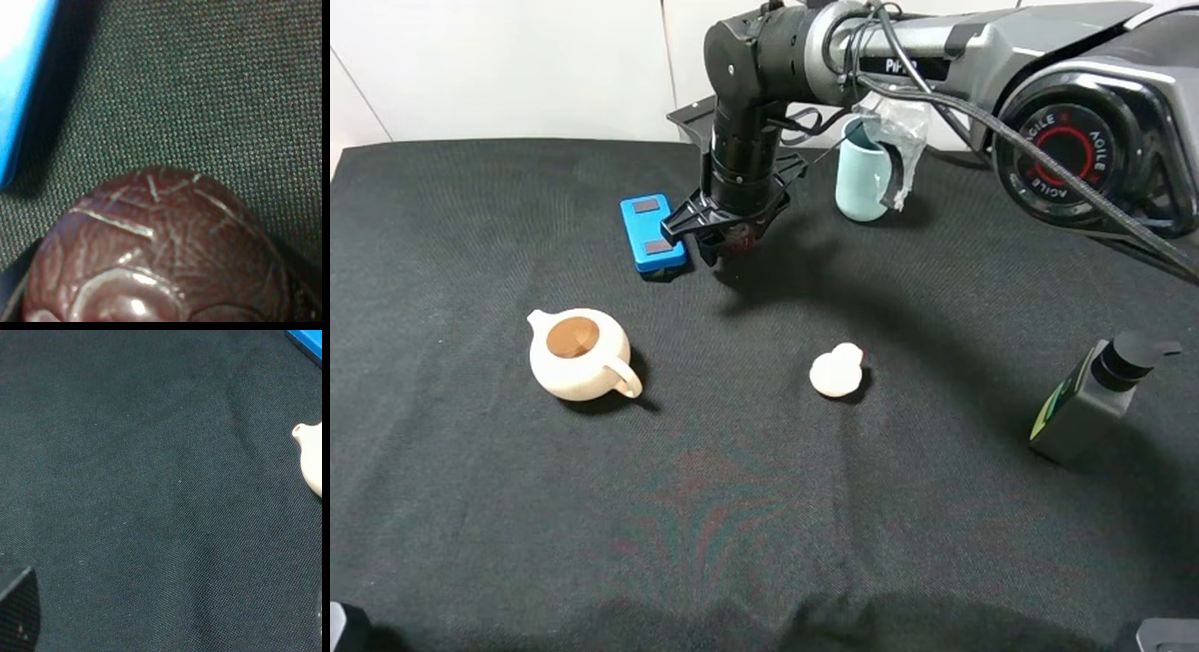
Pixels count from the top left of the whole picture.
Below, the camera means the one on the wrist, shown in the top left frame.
Q1. Find the real distance, not the image one, between the ball at (x=153, y=262) and point (x=111, y=206).
A1. ~1.5 centimetres

Q2. I'd like to know which is nearer the camera: point (x=183, y=131) or the ball at (x=153, y=262).
A2. the ball at (x=153, y=262)

Q3. nearer the camera? point (x=18, y=47) or point (x=103, y=177)
A3. point (x=18, y=47)

Q4. What is the distance between point (x=188, y=12) and point (x=143, y=291), measured point to point?
A4. ~9.2 centimetres

Q5. How distant is point (x=18, y=47) from point (x=127, y=197)?
A5. ~5.4 centimetres

